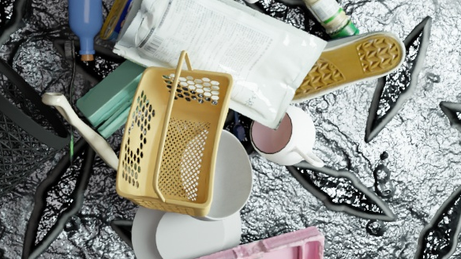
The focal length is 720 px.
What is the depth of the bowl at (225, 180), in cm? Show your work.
Edge pixels: (230, 132), (204, 220)
True size ≈ 13.4 cm
Size in the image = sqrt((230 - 204)^2 + (220 - 132)^2) = 92 px
Depth = focal length * true size / size in the image = 720 * 13.4 / 92 = 104.9 cm
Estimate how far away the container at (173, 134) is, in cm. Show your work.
Edge pixels: (185, 51), (156, 209)
True size ≈ 20.7 cm
Size in the image = sqrt((185 - 156)^2 + (209 - 51)^2) = 161 px
Depth = focal length * true size / size in the image = 720 * 20.7 / 161 = 92.6 cm
